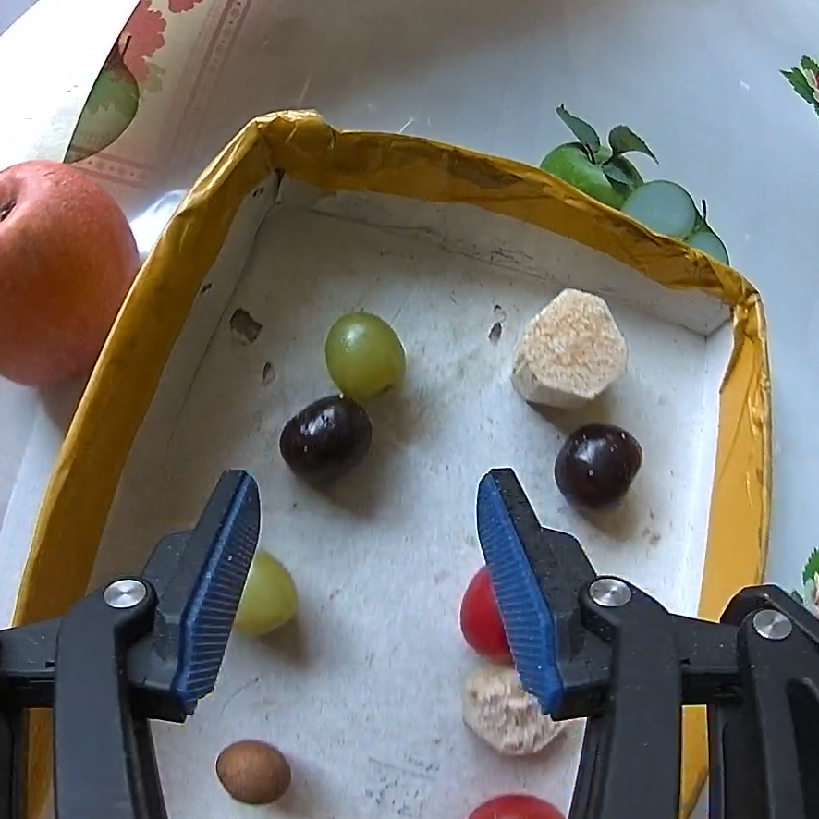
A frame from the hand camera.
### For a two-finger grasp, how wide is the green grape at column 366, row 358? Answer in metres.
That'd be about 0.023 metres.

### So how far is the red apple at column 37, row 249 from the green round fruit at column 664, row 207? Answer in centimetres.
22.8 centimetres

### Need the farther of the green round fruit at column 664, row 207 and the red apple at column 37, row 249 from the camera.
Looks like the green round fruit.

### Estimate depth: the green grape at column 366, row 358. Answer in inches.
It's 6.6 inches away.

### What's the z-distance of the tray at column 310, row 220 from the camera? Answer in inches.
Looks like 8.0 inches.

